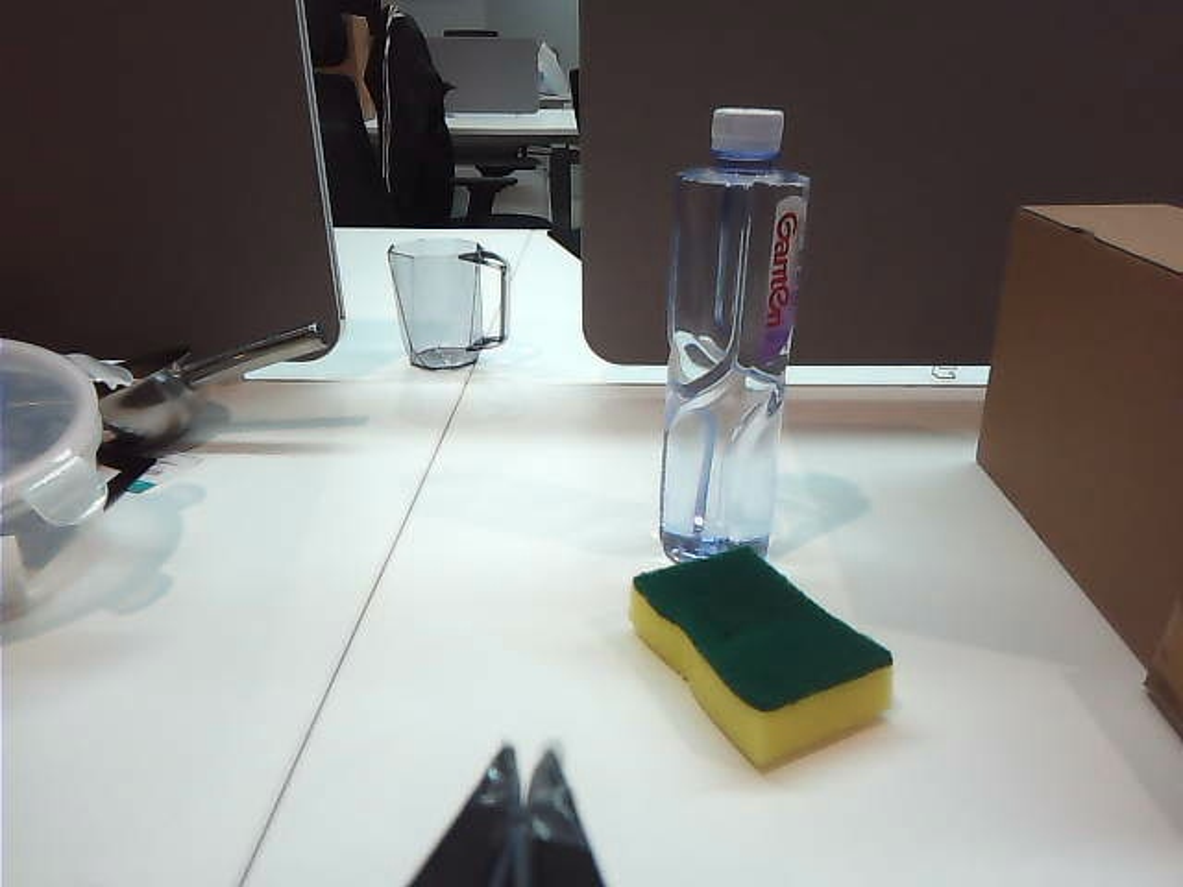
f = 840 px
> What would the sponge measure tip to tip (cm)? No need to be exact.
10cm
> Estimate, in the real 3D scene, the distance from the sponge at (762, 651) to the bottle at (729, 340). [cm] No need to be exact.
15cm
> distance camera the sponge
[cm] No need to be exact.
35cm
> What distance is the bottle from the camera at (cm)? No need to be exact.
40cm
